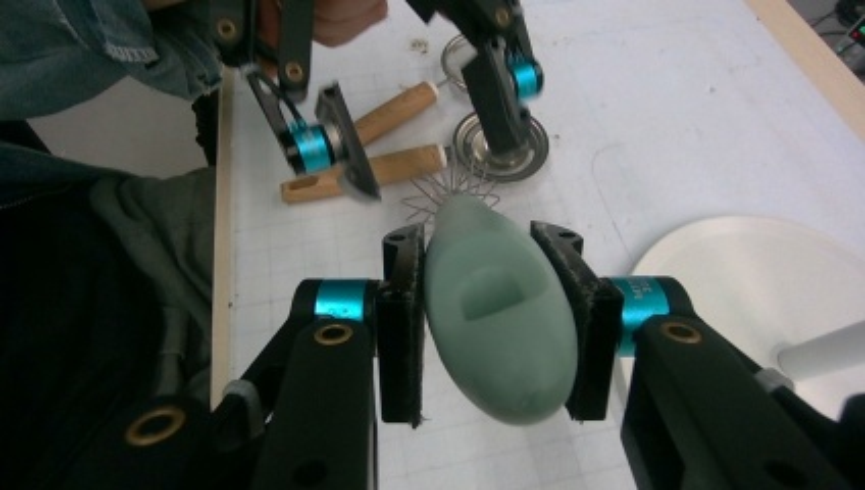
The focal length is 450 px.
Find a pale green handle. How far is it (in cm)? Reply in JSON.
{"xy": [500, 315], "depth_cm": 7.4}
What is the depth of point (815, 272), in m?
0.291
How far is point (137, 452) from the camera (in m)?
0.048
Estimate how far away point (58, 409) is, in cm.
28.2
